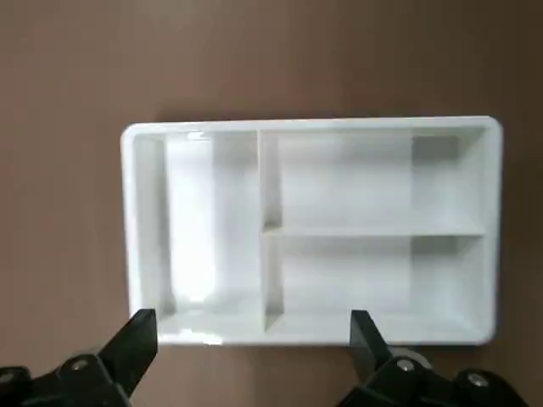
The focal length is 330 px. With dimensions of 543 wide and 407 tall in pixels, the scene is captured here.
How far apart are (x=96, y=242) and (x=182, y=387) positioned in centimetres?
13.2

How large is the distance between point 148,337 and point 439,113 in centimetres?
22.9

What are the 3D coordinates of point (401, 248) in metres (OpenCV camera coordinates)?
(0.094, 0.029, 0.239)

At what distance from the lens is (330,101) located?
0.768ft

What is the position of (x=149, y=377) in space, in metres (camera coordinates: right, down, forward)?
(-0.097, 0.133, 0.257)

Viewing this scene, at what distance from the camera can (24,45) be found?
0.241 metres

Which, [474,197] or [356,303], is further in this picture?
[356,303]

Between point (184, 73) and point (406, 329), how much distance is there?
24.1cm

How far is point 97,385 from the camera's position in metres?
0.081

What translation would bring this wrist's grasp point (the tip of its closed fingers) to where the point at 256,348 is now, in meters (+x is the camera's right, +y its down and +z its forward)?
(-0.004, 0.057, 0.095)

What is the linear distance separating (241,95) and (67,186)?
0.487 feet

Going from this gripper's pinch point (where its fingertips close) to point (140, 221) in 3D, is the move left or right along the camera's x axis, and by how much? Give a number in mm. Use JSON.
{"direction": "left", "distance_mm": 79}

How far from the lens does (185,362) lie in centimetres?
25.4

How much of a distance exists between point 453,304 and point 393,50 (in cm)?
18.6

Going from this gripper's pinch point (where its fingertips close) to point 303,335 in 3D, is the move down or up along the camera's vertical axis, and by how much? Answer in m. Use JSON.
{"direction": "down", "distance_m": 0.035}

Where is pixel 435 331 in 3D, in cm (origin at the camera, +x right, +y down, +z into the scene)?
(11.1, 8.4, 22.3)

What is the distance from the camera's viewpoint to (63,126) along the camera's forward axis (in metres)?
0.244

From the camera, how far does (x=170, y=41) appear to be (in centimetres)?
23.6

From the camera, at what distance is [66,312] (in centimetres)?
25.5

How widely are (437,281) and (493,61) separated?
16.1cm

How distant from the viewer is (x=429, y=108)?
232 millimetres

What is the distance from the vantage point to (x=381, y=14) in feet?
0.749

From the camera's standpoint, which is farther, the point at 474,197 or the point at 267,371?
the point at 267,371

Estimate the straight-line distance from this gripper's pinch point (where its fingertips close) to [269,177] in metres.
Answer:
0.109
